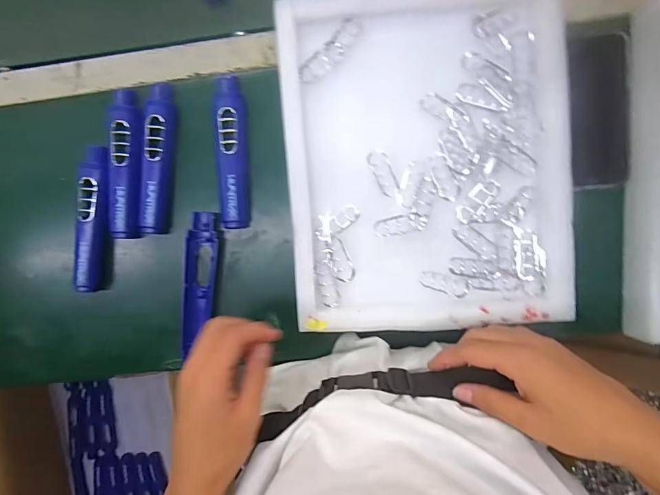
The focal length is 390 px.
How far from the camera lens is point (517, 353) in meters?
0.314

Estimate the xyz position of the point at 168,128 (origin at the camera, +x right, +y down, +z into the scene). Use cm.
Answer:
(-18.8, -13.8, 44.0)

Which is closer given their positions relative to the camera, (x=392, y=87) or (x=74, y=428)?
(x=392, y=87)

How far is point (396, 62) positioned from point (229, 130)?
196mm

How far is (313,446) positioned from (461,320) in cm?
20.9

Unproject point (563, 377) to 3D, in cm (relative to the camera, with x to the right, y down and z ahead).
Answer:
(16.5, 9.3, 29.6)

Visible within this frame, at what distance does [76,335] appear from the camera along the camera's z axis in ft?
1.504

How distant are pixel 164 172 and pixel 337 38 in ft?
0.800

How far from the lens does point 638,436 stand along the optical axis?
0.276 metres

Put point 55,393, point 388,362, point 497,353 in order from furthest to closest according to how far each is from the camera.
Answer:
1. point 55,393
2. point 388,362
3. point 497,353

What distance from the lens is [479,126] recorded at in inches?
17.20

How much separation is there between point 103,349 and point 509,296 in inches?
18.95

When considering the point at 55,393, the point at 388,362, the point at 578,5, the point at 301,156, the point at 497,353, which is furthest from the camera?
the point at 55,393

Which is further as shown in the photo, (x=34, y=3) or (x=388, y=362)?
(x=34, y=3)

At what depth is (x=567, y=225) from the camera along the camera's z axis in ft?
1.393

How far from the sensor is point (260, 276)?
1.521ft

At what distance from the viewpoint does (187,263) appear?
0.448 metres

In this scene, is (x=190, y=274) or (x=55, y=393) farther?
(x=55, y=393)

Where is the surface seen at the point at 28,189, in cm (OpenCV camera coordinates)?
(-79.9, -15.2, 97.1)

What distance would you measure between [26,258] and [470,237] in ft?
3.565

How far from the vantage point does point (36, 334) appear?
1.521 feet

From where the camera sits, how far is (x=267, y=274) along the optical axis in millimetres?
465

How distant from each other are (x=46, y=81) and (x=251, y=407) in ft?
1.474
